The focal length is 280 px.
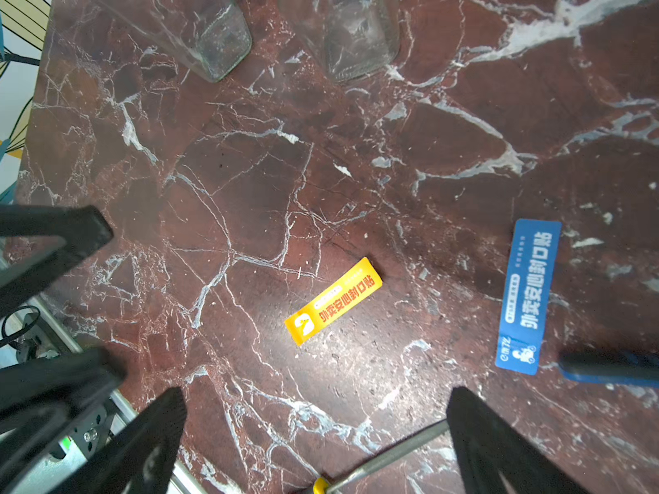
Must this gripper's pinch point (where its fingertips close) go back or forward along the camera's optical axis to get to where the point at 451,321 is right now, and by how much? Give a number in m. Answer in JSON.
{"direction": "forward", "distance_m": 0.083}

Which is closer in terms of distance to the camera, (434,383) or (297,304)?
(434,383)

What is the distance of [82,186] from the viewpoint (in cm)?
31.9

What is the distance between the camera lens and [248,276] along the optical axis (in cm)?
23.3

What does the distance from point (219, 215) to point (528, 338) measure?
23.6 centimetres

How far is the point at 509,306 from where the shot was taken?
0.167m

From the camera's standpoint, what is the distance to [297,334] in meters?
0.213

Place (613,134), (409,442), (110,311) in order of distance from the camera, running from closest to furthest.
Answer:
(613,134) < (409,442) < (110,311)

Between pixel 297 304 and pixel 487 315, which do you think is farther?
pixel 297 304

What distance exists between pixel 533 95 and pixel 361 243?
0.412 feet

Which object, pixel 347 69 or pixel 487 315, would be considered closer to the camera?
pixel 487 315

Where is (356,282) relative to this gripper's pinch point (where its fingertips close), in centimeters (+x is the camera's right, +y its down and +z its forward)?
(2.3, -2.6, 10.2)

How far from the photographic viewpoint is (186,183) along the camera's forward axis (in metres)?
0.258

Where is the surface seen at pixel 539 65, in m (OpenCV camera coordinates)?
(0.116, -0.094, 0.161)

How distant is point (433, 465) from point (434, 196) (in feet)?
0.526

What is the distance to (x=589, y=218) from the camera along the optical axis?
0.155 meters

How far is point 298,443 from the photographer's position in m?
0.218

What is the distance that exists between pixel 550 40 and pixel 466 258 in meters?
0.120

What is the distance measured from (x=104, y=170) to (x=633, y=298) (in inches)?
17.77

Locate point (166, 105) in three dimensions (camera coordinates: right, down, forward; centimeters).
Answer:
(-16.3, -13.2, 26.6)

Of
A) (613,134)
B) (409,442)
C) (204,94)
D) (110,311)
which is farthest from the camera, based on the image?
(110,311)

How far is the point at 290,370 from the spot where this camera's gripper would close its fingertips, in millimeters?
134

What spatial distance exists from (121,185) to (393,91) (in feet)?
0.964

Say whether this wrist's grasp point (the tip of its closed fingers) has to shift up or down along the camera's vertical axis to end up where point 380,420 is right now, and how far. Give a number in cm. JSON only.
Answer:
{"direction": "down", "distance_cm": 6.2}

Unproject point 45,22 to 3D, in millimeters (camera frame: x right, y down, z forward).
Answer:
(-438, -322, 396)

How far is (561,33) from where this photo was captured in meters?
0.157

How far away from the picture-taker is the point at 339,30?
201 mm
